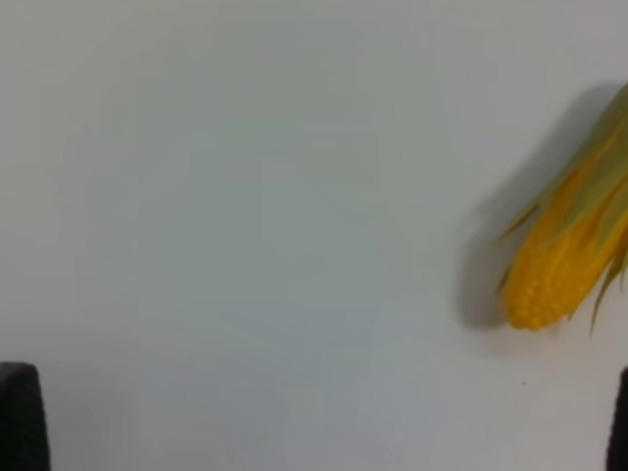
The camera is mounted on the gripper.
[request] Measure how far the spot at pixel (340,102) and the spot at pixel (13,24) are from each other.
A) 9.4 cm B) 19.7 cm
[reply] B) 19.7 cm
[request] Find the distance between the spot at pixel (582,351) and the camera.
A) 76.5 cm B) 37.2 cm
[reply] B) 37.2 cm
[request] how far away is the spot at pixel (480,295) from the spot at pixel (203,362)
A) 27.7 cm B) 14.0 cm
[reply] B) 14.0 cm
[request] How far is the spot at pixel (13,24) from where the picture was taken?
A) 117.6 cm B) 26.8 cm C) 43.8 cm D) 71.8 cm
[reply] C) 43.8 cm
[request] What distance separates the spot at pixel (132,373) from the camera?
A) 68.5 cm B) 35.8 cm
[reply] B) 35.8 cm
[request] The spot at pixel (340,102) or the spot at pixel (203,362), farther from camera?
A) the spot at pixel (340,102) B) the spot at pixel (203,362)
[reply] A) the spot at pixel (340,102)
